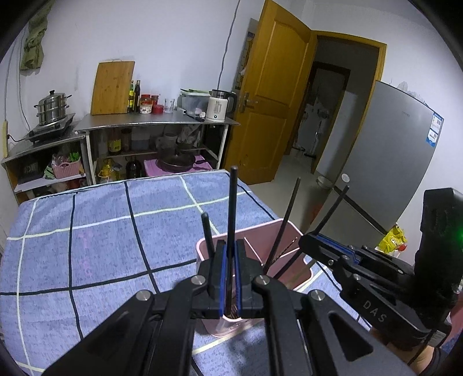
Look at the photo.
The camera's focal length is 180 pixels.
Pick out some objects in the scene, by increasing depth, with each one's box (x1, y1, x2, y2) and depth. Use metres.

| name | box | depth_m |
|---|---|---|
| pink plastic basket | [196, 219, 312, 338] | 0.249 |
| wooden cutting board | [91, 61, 135, 115] | 0.893 |
| dark glass bottle | [134, 80, 140, 113] | 1.053 |
| clear plastic container | [98, 129, 108, 157] | 1.058 |
| dark glass bottle | [128, 80, 134, 113] | 1.105 |
| white electric kettle | [206, 90, 238, 122] | 1.147 |
| wooden door | [225, 0, 317, 185] | 1.228 |
| clear plastic container | [131, 126, 150, 151] | 1.233 |
| clear plastic container | [181, 90, 210, 115] | 1.244 |
| black frying pan | [157, 154, 207, 173] | 1.280 |
| dark glass bottle | [126, 156, 142, 179] | 1.352 |

